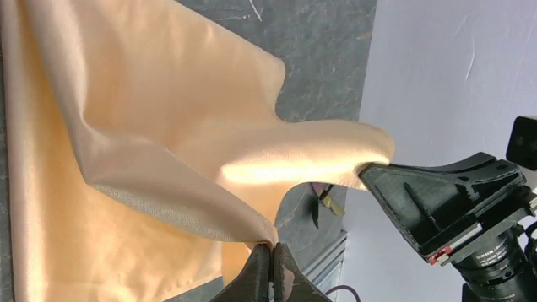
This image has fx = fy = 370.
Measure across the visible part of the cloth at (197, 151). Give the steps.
True size ≈ 25.6 cm
Opposite edges: (10, 161), (391, 141)
Size in pixels = √((391 − 10)² + (161 − 141)²) = 382 px
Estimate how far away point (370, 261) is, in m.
0.805
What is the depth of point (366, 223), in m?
0.776
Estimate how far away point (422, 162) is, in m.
0.669
